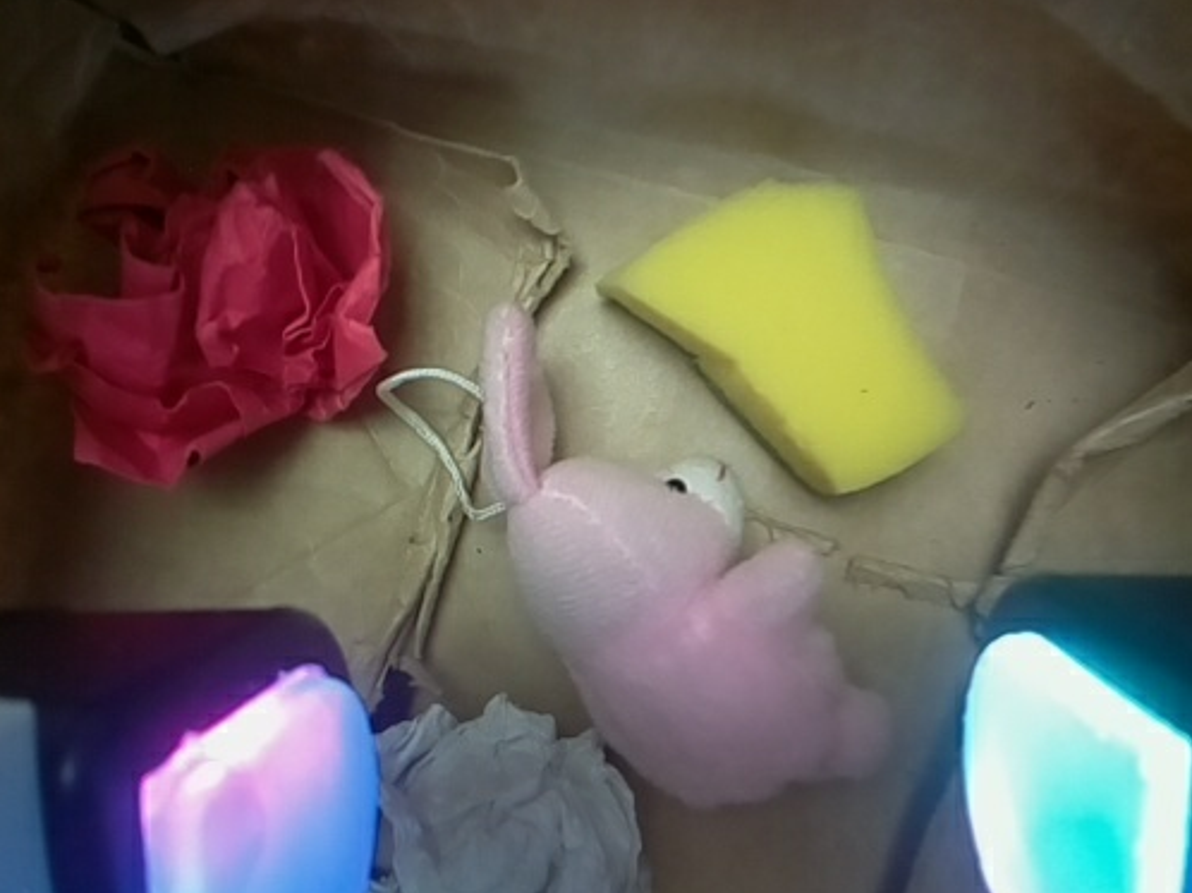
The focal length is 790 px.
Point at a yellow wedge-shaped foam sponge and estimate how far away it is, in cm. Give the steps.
Position in the image: (767, 286)
Edge pixels: (711, 215), (880, 479)
Size in the image = sqrt((880 - 711)^2 + (479 - 215)^2) = 313 px
Real size: about 5.3 cm
Depth = focal length * real size / size in the image = 790 * 5.3 / 313 = 13.4 cm
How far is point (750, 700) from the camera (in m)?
0.118
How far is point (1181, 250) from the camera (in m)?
0.159
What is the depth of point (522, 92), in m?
0.163
